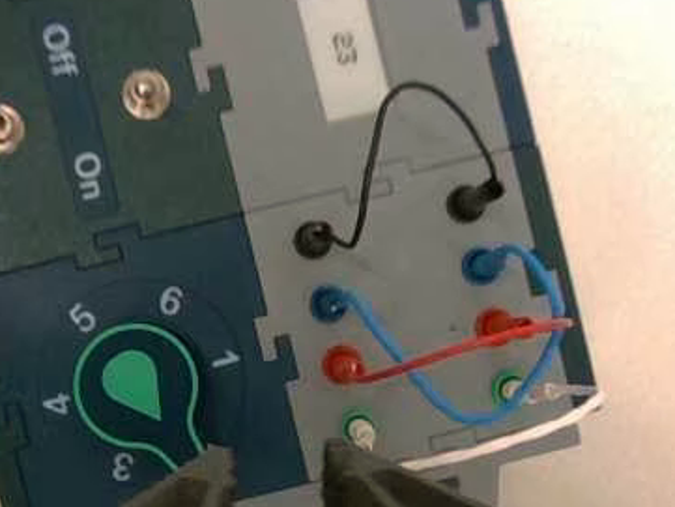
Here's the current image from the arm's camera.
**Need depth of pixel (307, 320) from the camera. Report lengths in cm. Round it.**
29 centimeters

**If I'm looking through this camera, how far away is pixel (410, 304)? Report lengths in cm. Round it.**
29 centimeters

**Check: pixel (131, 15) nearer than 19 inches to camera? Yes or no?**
yes

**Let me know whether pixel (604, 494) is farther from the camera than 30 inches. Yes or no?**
no

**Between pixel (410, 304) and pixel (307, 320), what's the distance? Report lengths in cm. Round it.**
4 centimeters

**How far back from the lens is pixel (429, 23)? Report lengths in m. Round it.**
0.30 meters

